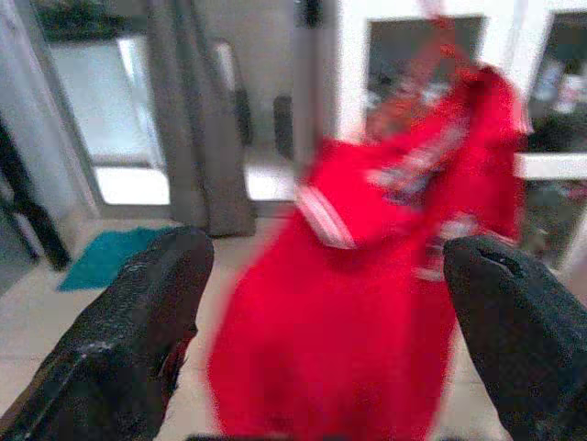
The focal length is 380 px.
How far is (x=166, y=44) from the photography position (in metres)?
1.05

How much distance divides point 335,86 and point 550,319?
880 millimetres

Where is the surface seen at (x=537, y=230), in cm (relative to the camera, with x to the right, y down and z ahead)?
(67.2, 2.9, 103.6)

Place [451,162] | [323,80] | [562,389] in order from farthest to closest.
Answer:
[323,80], [451,162], [562,389]

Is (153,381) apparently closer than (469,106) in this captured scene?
Yes

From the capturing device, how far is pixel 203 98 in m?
1.12

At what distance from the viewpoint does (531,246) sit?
1.06m

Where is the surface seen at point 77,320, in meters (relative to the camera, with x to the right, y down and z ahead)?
(-0.038, 0.017, 0.063)

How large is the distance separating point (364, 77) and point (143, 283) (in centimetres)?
87.2

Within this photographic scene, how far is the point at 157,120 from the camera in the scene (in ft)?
3.86

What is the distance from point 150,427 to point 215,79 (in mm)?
1152

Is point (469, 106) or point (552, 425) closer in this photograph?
point (552, 425)

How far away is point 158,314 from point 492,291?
6.9 cm

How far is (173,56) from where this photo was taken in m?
1.07

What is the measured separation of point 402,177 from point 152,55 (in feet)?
3.33

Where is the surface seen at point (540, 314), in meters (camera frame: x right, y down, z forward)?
(0.044, 0.017, 0.067)

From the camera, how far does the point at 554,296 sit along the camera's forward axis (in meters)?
0.07

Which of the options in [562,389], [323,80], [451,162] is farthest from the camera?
[323,80]

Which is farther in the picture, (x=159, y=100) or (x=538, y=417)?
(x=159, y=100)

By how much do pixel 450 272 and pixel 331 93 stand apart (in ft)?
2.84

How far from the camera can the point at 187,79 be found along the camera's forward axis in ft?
3.61

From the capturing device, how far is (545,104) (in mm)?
879

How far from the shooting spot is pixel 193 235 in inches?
3.54
